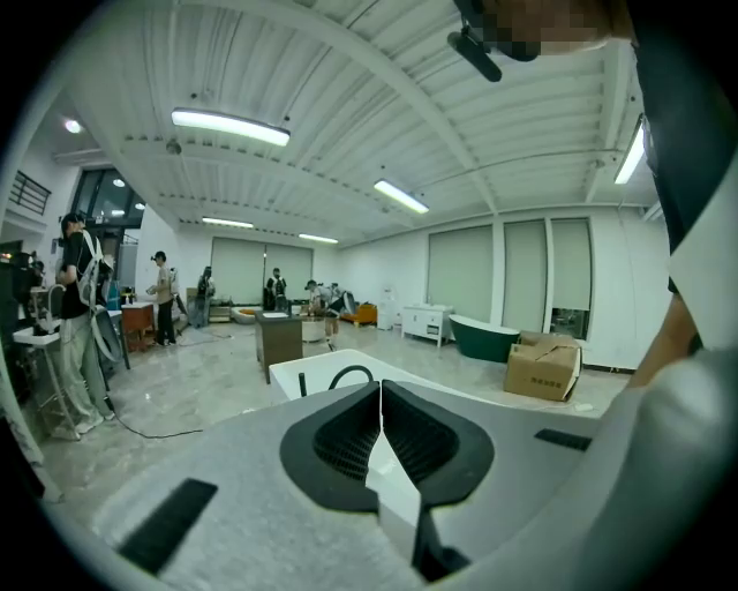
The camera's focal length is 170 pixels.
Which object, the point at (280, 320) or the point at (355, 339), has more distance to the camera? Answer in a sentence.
Out of the point at (280, 320) and the point at (355, 339), the one further from the camera is the point at (355, 339).

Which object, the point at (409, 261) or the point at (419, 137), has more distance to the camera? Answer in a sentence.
Out of the point at (409, 261) and the point at (419, 137), the one further from the camera is the point at (409, 261).

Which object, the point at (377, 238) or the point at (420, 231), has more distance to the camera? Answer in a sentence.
Out of the point at (377, 238) and the point at (420, 231), the one further from the camera is the point at (377, 238).

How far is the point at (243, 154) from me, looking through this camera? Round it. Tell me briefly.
The depth at the point at (243, 154) is 1.6 m.

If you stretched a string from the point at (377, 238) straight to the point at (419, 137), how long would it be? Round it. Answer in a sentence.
In the real scene, the point at (377, 238) and the point at (419, 137) are separated by 3.4 m, point to point.

